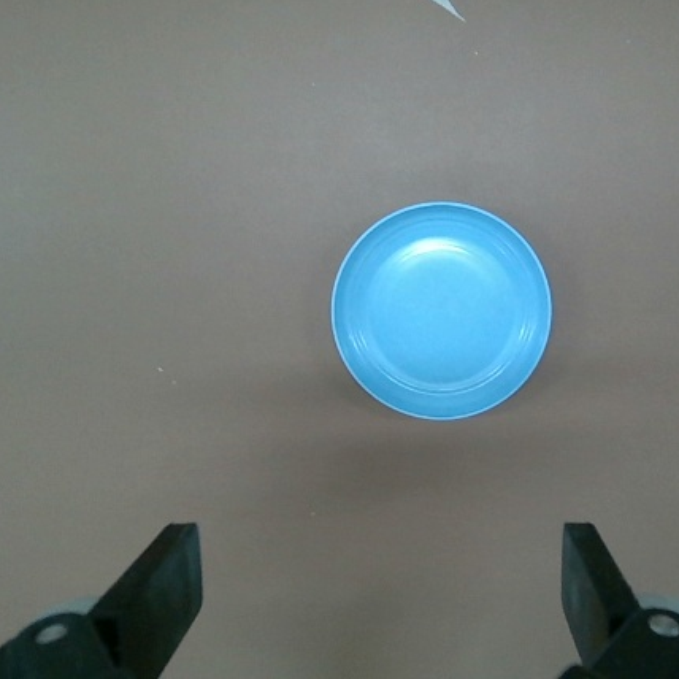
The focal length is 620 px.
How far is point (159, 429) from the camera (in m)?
0.587
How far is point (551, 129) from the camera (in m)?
0.558
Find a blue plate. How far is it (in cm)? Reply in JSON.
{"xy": [440, 291], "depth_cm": 56.4}
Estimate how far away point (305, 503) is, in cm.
59.4
